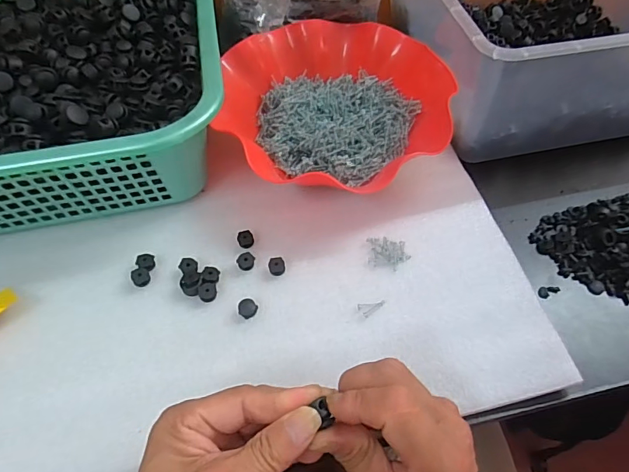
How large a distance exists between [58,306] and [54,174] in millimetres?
102

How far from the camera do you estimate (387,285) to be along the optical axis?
1.138 ft

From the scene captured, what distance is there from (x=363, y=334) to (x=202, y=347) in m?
0.12

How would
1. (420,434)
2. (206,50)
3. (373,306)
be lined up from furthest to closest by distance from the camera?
(206,50) > (373,306) > (420,434)

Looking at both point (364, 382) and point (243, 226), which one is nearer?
point (364, 382)

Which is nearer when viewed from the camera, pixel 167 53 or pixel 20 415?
pixel 20 415

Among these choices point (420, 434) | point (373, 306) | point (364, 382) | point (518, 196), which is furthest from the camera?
point (518, 196)

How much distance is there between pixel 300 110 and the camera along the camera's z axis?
0.43 meters

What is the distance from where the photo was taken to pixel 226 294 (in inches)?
13.77

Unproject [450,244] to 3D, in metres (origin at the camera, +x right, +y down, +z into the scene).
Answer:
(0.118, 0.007, 0.364)

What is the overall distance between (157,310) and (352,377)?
17.8 centimetres

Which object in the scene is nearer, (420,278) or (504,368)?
(504,368)

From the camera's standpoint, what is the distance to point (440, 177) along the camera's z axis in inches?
16.15

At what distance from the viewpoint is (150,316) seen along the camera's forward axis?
1.134ft

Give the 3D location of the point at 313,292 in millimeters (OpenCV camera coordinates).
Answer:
(1, 45, 348)

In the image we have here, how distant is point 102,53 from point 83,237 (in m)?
0.17

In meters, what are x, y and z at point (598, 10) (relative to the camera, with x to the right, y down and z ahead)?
(0.353, -0.280, 0.508)

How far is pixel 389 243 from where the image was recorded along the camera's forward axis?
368mm

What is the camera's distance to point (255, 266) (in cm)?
36.3

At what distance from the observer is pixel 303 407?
0.23 m

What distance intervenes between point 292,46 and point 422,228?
0.24 m

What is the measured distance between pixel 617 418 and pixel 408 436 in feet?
2.43

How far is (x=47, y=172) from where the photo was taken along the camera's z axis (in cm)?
33.2
